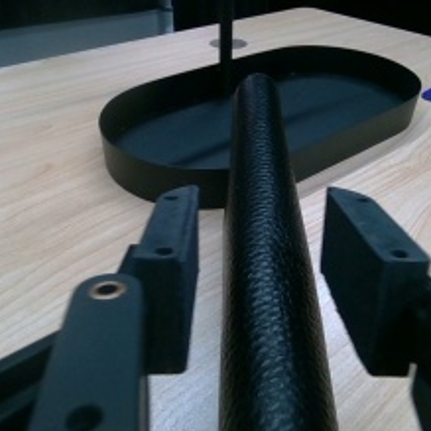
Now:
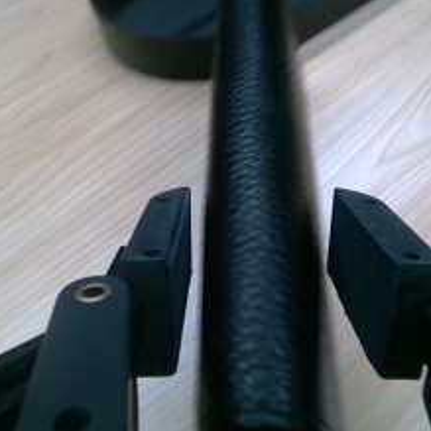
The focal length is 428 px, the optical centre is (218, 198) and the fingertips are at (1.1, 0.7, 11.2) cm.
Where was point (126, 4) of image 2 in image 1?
[128, 133]
